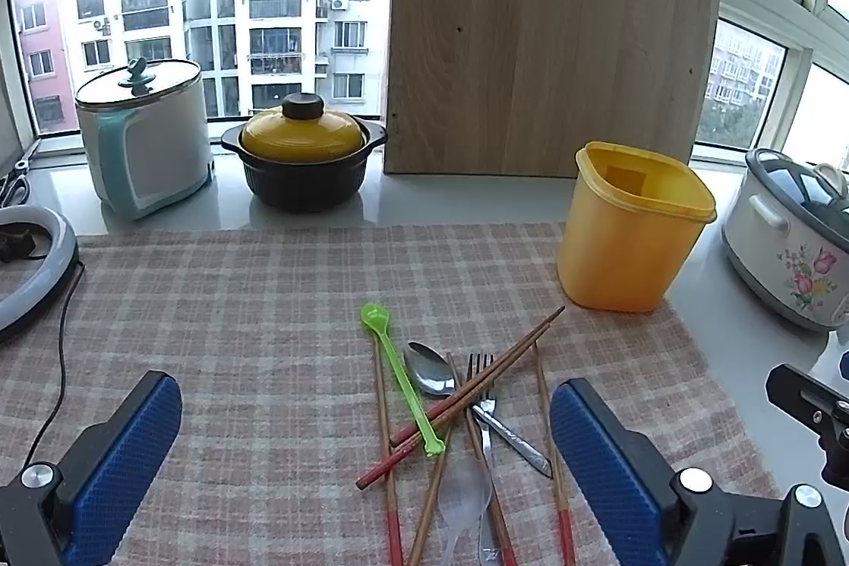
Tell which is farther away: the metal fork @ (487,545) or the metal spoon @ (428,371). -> The metal spoon is further.
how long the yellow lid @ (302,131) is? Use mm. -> 138 mm end to end.
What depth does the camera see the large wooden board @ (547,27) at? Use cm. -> It's 54.8 cm away.
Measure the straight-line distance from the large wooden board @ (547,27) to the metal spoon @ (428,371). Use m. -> ~0.481 m
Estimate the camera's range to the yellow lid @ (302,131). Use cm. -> Somewhere near 51.8 cm.
